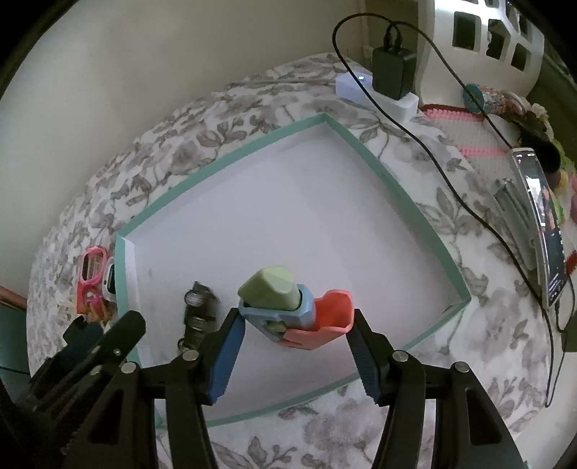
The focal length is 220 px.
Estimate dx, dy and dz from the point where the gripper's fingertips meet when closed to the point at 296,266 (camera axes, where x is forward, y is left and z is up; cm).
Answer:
(5.7, -0.2, 2.7)

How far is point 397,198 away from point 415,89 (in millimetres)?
228

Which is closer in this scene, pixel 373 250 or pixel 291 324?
pixel 291 324

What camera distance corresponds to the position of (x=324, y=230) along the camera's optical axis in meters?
0.19

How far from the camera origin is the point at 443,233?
0.558 feet

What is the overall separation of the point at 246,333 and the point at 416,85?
1.289 feet

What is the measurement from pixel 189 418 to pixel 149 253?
9.35 inches

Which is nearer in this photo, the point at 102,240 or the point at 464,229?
the point at 464,229

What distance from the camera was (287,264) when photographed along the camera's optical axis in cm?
18.8

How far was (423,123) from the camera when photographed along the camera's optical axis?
0.22 meters

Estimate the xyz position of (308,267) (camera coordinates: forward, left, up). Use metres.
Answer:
(0.183, -0.013, -0.011)

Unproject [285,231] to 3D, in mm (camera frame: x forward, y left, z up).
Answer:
(199, 7, 20)

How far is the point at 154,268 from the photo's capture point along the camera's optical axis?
0.22 meters

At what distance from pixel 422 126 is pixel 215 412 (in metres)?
0.40

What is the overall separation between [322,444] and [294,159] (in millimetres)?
277

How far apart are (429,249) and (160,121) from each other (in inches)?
21.14

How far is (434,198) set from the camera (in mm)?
182

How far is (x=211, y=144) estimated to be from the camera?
272 millimetres

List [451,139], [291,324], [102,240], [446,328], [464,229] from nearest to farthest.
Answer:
[291,324], [446,328], [464,229], [451,139], [102,240]

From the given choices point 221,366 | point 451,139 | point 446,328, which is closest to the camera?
point 221,366

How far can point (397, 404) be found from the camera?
0.167 ft

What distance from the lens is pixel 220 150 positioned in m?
0.27

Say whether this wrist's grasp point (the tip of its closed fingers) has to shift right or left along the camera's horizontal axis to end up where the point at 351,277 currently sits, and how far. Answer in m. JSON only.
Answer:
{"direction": "right", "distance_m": 0.046}

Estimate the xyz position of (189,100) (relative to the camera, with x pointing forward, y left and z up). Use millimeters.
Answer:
(378, 235, 351)

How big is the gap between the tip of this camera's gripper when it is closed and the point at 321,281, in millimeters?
55

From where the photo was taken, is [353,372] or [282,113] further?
[282,113]

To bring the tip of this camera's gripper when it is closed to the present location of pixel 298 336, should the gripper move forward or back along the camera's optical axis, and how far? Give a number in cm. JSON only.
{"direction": "back", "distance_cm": 2.1}
